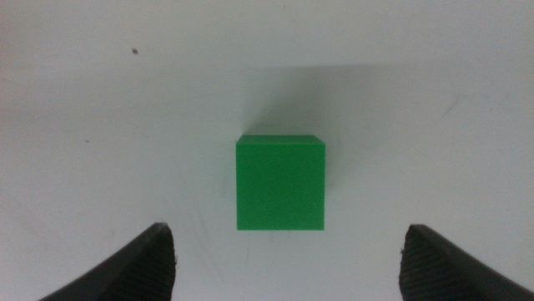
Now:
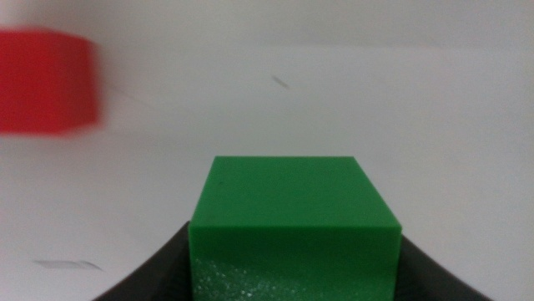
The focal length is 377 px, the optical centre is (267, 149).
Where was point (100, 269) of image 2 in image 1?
out of view
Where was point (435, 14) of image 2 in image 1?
out of view
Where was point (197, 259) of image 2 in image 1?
on the gripper
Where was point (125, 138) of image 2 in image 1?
out of view
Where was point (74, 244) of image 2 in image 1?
out of view
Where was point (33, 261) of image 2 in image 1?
out of view
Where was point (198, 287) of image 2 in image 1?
on the gripper
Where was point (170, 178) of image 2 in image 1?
[16, 140]
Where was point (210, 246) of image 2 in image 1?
moved
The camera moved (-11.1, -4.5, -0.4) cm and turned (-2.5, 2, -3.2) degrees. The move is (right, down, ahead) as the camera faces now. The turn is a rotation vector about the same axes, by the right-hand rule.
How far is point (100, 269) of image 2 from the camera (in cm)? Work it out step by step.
Match in image 1: out of view, so can't triangulate
Depth by eye: about 26.0 cm
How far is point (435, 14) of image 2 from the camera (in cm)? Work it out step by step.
Match in image 1: out of view, so can't triangulate
Depth by eye: about 23.5 cm
